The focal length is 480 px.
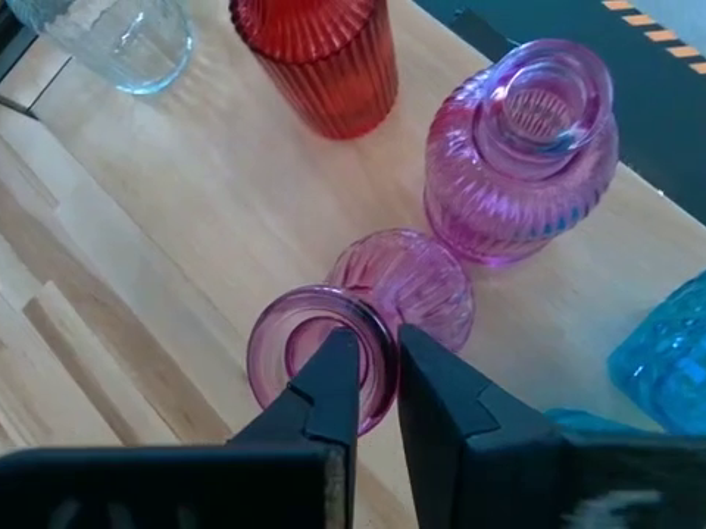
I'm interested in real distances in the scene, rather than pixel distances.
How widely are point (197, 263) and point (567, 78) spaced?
0.204 m

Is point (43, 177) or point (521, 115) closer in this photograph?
point (521, 115)

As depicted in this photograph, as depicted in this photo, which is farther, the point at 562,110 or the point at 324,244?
the point at 324,244

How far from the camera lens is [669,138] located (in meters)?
0.969

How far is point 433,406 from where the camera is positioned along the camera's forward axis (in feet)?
0.249

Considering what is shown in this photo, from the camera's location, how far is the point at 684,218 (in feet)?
0.744

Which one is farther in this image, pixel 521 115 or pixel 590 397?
pixel 590 397

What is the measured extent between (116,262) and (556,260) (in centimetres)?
37.7

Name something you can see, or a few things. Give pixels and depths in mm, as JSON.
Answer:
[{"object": "tall pink vase", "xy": [359, 316], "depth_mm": 106}]

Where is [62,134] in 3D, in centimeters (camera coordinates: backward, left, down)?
(-28.7, 18.1, -8.1)

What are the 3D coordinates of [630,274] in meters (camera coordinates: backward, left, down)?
(-0.229, -0.130, 0.004)

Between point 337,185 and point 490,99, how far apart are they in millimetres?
123

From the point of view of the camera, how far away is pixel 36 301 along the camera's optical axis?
1.461 ft

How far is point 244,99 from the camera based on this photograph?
0.882 ft

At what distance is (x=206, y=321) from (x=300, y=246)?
0.198m

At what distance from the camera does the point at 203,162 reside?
0.886 feet

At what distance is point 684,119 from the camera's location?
3.349ft

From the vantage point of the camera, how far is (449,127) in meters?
0.159
